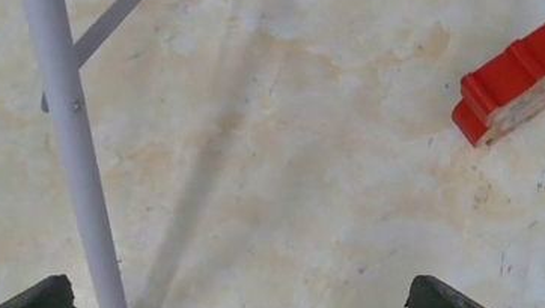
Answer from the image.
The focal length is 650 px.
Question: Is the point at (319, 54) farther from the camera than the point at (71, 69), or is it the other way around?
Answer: the point at (319, 54)

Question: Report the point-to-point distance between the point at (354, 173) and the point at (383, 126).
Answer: about 28 millimeters

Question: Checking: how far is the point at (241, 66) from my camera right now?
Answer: about 357 millimeters

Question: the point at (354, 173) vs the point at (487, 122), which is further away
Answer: the point at (354, 173)

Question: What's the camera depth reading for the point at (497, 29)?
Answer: about 328 millimeters

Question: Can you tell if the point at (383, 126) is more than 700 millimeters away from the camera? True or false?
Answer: false

